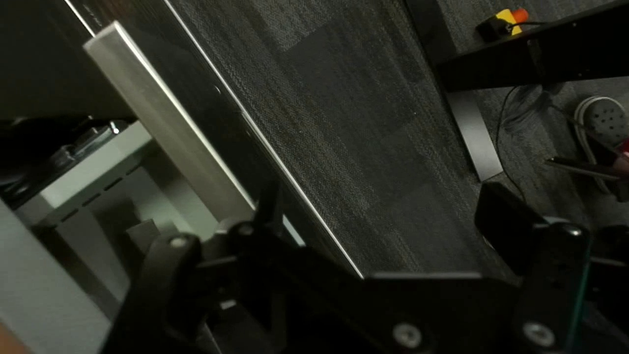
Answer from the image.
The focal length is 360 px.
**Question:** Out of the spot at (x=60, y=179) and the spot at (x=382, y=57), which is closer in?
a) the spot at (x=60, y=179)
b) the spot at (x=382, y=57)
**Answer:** a)

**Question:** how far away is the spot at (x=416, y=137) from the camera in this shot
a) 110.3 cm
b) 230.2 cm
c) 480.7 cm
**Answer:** a)

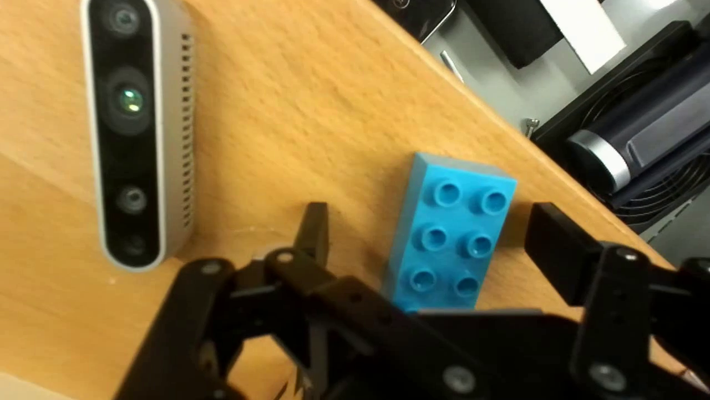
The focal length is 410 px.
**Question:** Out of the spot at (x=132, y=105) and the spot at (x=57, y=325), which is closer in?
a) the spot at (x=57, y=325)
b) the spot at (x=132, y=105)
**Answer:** b)

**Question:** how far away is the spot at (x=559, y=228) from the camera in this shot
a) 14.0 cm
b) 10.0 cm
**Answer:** a)

